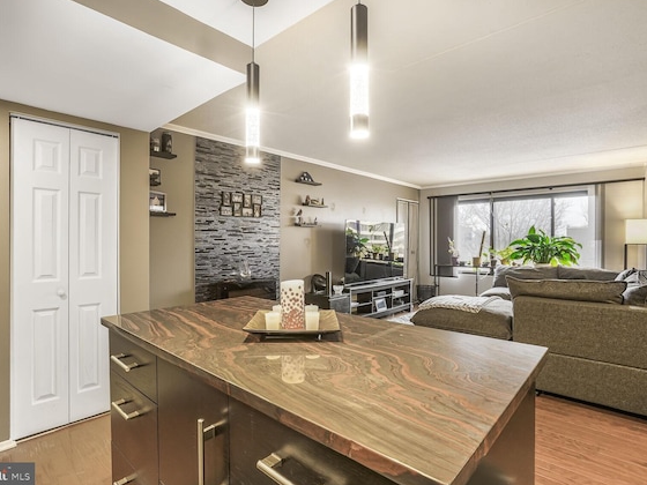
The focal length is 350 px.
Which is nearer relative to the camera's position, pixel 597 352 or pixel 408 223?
pixel 597 352

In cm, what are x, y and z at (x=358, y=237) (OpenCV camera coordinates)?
(53, -8, 525)

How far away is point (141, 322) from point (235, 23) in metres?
1.50

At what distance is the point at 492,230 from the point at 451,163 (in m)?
2.12

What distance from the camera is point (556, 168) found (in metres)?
5.46

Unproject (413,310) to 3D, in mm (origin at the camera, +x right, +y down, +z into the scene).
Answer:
(1643, 1240, 6443)

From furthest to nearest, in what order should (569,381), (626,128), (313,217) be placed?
(313,217)
(626,128)
(569,381)

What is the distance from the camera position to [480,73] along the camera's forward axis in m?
2.42

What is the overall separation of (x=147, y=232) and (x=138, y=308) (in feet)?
2.00

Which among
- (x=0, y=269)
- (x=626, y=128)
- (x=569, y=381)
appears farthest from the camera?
(x=626, y=128)

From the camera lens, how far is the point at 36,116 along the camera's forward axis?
7.49 feet

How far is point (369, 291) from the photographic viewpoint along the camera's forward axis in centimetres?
530

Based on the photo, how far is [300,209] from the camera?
15.8 feet

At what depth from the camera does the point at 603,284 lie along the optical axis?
2573 millimetres

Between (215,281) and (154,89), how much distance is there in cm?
220

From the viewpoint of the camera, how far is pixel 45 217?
7.69 feet

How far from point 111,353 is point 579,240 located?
21.7 ft

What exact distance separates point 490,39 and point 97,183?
2.76 metres

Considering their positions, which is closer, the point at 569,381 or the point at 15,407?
the point at 15,407

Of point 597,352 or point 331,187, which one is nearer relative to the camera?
point 597,352

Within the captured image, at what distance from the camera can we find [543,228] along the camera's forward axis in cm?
611

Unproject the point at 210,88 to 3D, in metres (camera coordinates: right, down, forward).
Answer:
(-0.64, -0.87, 1.99)

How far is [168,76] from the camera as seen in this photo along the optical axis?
1.87 metres
